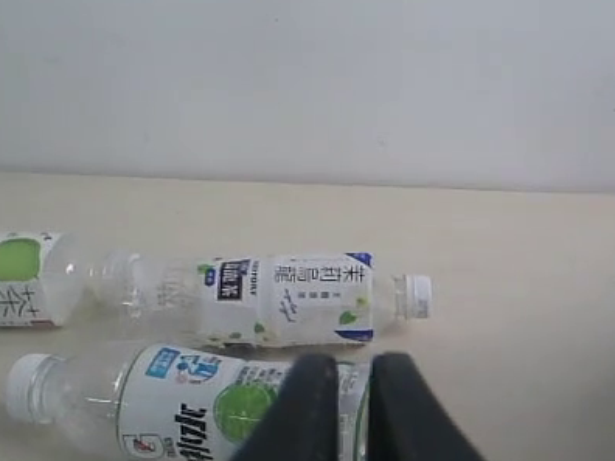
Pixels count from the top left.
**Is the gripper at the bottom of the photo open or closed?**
The gripper appears to be closed, or nearly so.

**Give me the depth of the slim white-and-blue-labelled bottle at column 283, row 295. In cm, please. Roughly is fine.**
52 cm

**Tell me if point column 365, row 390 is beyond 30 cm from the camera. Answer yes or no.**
Yes

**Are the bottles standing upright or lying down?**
The bottles are lying on their sides.

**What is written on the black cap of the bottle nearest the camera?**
That cap is white, not black.

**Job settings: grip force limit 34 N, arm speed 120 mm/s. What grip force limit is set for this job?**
The grip force limit is set to 34 N.

